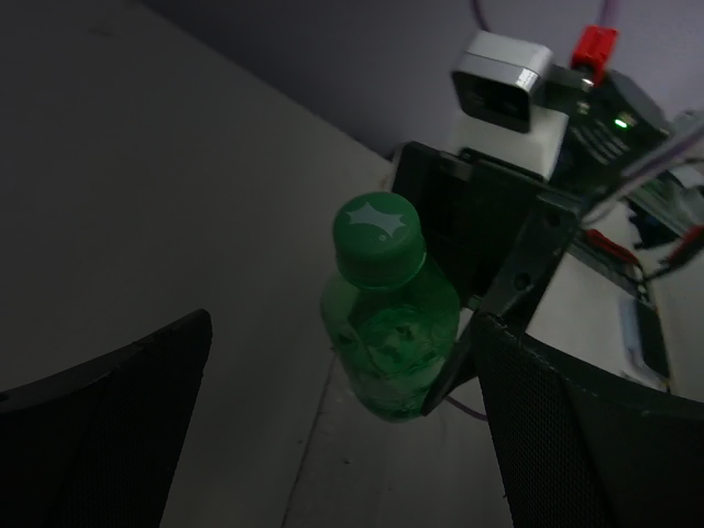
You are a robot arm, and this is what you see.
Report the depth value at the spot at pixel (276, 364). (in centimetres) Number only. 44.8
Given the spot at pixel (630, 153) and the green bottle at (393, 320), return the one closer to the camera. green bottle at (393, 320)
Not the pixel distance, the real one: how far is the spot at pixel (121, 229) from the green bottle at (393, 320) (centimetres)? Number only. 37.1
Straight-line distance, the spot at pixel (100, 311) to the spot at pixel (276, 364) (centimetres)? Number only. 17.3
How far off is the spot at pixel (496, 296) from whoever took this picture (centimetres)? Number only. 21.3
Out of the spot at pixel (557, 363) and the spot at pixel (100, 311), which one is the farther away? spot at pixel (100, 311)
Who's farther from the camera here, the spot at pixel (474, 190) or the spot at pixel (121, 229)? spot at pixel (121, 229)
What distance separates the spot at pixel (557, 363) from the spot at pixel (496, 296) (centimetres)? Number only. 12.1
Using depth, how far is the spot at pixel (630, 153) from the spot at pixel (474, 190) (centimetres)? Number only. 9.8
